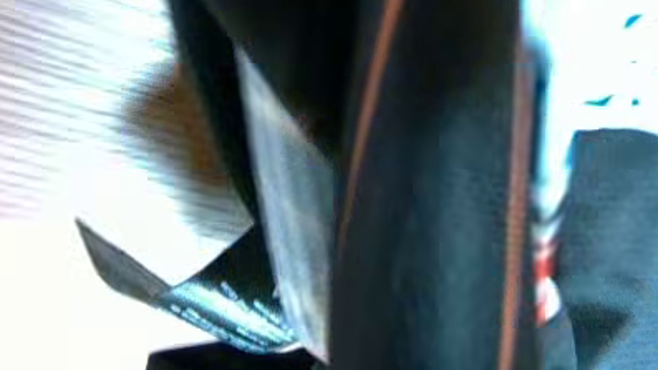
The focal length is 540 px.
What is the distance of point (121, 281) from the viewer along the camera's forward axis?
0.448 feet

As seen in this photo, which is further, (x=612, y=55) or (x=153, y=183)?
(x=153, y=183)

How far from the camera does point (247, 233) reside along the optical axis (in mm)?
125

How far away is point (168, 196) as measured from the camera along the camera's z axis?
0.381 feet

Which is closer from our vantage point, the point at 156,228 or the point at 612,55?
the point at 612,55

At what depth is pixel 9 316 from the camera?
14.5cm

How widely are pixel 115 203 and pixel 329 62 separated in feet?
0.195

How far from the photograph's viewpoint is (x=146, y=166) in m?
0.110

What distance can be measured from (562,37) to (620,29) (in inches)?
0.41

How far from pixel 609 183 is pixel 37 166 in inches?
4.57

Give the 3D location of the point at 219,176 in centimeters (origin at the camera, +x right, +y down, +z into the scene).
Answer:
(-2.2, -0.2, 11.2)

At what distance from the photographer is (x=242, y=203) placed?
11.6 centimetres

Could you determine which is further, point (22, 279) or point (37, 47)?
point (22, 279)

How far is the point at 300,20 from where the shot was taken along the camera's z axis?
0.082 m

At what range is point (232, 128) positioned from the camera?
0.326ft

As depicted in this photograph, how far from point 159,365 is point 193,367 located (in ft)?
0.036

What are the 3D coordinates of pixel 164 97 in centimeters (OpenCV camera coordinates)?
(-2.9, -1.6, 9.9)
